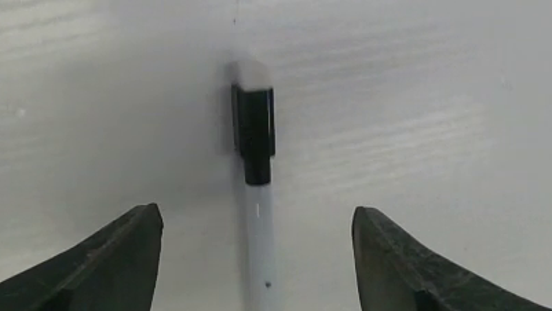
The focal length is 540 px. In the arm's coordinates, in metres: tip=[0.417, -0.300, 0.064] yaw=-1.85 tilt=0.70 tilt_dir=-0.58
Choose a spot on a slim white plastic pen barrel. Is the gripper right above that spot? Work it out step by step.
Slim white plastic pen barrel: at (251, 92)
Going straight down, the gripper lands at: (231, 176)
Error right in the image ≈ 0.005 m
Error up in the image ≈ 0.031 m
Image right, in the arm's axes = (cos(yaw), sin(yaw)) = (cos(-1.85), sin(-1.85)) = (-0.276, -0.961)
Image up, in the arm's axes = (-sin(yaw), cos(yaw)) = (0.961, -0.276)
Move = error right × image right + error up × image up = 0.005 × (-0.276, -0.961) + 0.031 × (0.961, -0.276) = (0.028, -0.013) m
Target = tip + move = (0.417, -0.300) + (0.028, -0.013) = (0.445, -0.313) m
Length of the move = √(0.028² + (-0.013)²) = 0.031 m
Lined up (within 0.02 m)? 0.031 ≥ 0.02, so no
